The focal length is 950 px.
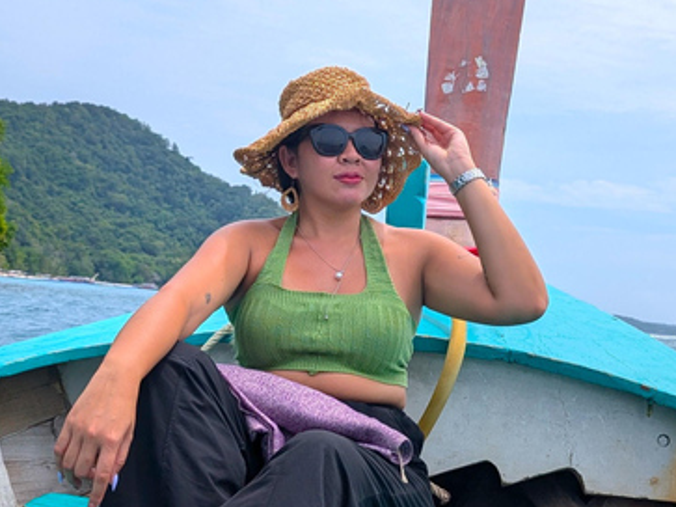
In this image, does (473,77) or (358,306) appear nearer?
(358,306)

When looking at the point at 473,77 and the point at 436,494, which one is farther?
the point at 473,77

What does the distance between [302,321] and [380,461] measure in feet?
1.09

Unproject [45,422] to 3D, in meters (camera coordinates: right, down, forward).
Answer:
(-0.81, 0.47, 2.58)

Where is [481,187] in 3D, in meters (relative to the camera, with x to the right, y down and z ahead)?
(0.28, -0.13, 1.94)

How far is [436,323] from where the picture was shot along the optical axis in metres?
2.93

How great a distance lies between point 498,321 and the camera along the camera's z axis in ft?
6.62

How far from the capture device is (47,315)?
2195 centimetres

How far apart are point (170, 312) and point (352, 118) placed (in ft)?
2.00

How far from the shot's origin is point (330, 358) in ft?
6.25

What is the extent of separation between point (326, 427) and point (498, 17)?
2.44m

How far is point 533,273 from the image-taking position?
1.93 m

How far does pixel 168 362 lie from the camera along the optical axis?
5.11 feet

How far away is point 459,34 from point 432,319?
50.4 inches

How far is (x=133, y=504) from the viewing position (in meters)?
1.45

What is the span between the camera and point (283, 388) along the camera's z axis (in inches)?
66.9

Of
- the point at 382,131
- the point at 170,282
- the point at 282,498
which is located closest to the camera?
the point at 282,498

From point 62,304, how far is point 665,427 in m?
29.7

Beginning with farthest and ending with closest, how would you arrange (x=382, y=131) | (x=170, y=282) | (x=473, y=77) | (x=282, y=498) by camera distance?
(x=473, y=77)
(x=382, y=131)
(x=170, y=282)
(x=282, y=498)

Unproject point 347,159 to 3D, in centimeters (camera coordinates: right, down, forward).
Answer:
(2, -19, 196)

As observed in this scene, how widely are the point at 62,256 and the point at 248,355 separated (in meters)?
76.1

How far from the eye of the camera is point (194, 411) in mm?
1545
